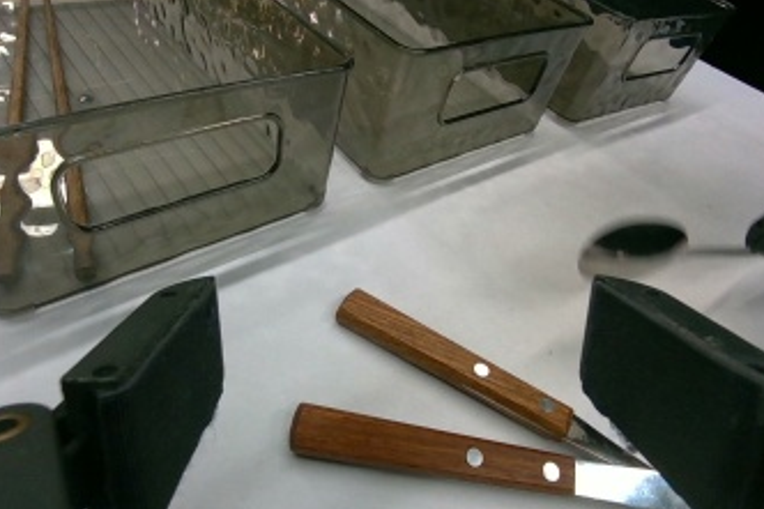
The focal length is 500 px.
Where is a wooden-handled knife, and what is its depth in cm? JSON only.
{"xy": [417, 447], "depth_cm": 16.9}
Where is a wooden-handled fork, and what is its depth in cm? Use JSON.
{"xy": [445, 362], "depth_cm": 19.3}
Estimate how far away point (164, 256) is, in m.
0.208
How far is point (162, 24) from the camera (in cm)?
34.0
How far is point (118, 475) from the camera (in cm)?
6.4
